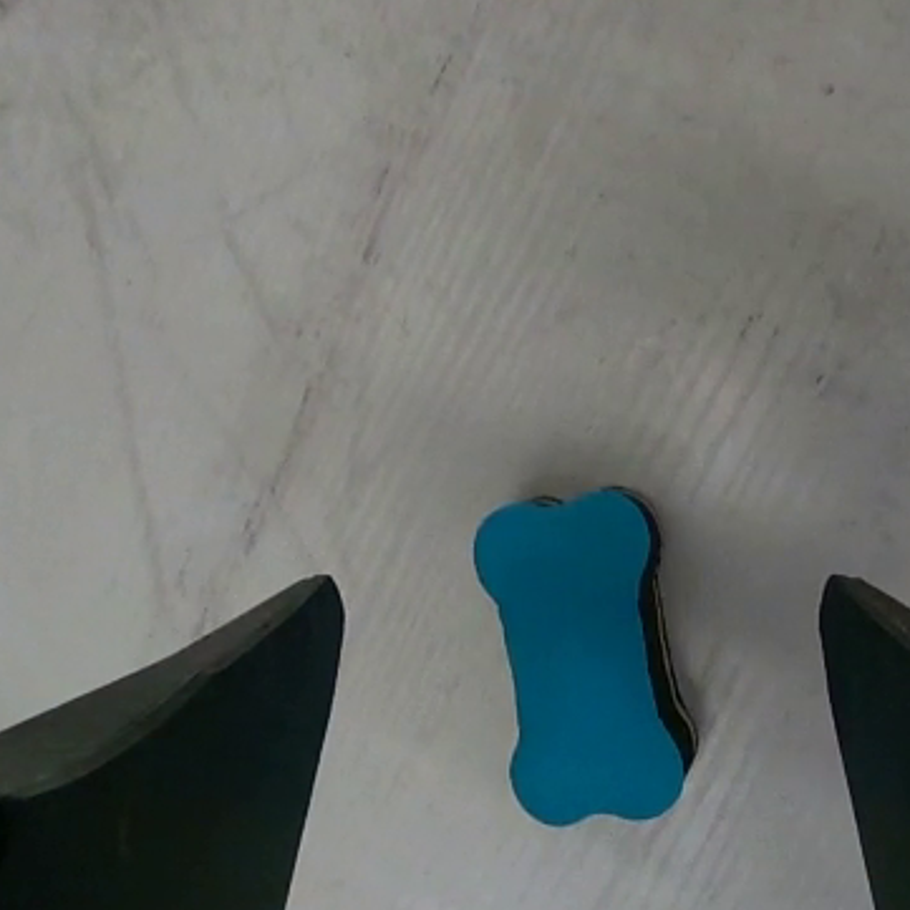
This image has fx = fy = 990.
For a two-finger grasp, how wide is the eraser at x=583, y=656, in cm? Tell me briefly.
Width-wise, the eraser at x=583, y=656 comes in at 3.5 cm.
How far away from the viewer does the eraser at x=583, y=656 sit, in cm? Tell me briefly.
Relative to the camera, the eraser at x=583, y=656 sits at a depth of 21.5 cm.
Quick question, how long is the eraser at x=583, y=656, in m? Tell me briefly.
Along its longest axis, the eraser at x=583, y=656 measures 0.070 m.
